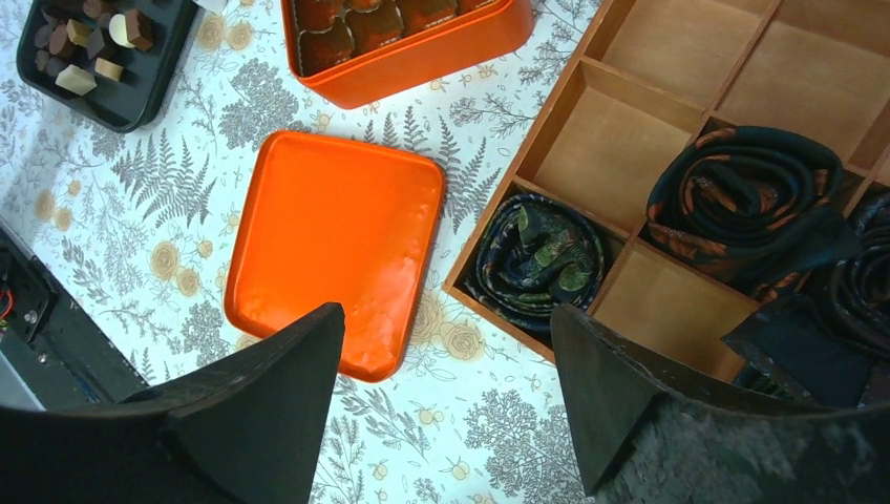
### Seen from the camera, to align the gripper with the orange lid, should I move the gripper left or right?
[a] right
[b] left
b

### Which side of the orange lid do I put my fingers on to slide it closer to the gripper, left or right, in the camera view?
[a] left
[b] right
a

